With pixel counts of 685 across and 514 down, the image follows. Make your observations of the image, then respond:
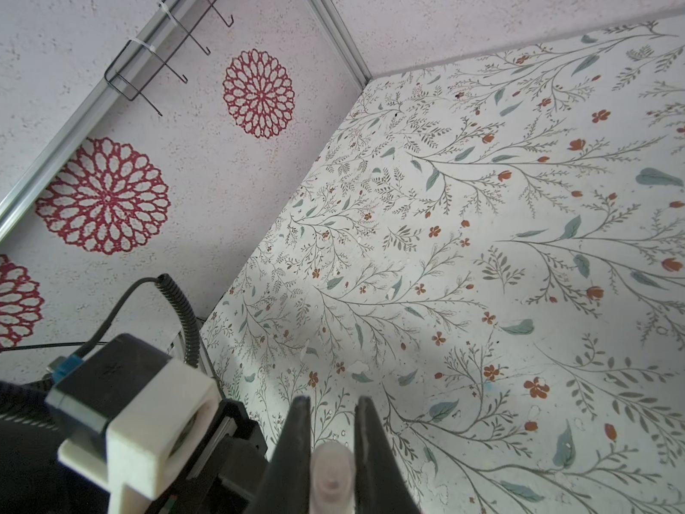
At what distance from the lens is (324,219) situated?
552mm

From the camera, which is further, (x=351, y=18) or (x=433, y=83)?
(x=351, y=18)

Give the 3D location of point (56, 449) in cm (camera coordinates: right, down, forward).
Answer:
(-15.8, 9.9, 15.5)

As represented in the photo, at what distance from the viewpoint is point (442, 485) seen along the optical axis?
261 mm

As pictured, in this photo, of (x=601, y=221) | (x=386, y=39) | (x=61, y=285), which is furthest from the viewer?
(x=386, y=39)

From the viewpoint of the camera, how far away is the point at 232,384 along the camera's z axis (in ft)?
1.598

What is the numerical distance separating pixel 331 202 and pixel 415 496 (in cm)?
43.5

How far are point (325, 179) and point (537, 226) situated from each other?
41.0 centimetres

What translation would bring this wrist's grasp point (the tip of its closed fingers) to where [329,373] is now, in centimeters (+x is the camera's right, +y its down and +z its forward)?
(-1.5, 9.6, 28.8)

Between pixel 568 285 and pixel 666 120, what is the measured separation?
18.6cm

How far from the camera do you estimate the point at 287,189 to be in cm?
75.3

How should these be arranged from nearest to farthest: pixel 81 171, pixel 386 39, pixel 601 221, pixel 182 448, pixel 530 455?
pixel 182 448 < pixel 530 455 < pixel 601 221 < pixel 81 171 < pixel 386 39

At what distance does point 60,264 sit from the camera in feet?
1.712

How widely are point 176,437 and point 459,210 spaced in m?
0.372

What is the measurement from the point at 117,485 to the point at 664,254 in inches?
15.07

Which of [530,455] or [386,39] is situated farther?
[386,39]

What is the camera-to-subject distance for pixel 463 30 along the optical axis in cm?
52.7

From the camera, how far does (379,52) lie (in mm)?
682

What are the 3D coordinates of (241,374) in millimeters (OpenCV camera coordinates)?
(-172, 185, 486)

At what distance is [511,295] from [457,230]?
0.338 feet

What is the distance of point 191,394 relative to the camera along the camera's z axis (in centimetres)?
10.5

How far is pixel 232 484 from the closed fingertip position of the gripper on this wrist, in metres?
0.091

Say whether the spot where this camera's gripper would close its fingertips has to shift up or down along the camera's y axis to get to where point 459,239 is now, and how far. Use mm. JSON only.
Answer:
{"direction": "up", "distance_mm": 69}

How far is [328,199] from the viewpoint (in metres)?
0.577

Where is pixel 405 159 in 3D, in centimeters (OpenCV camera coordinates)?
(10.7, -15.7, 49.3)

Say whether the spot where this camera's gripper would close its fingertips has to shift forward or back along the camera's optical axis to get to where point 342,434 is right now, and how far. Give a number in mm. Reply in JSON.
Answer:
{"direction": "back", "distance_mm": 20}
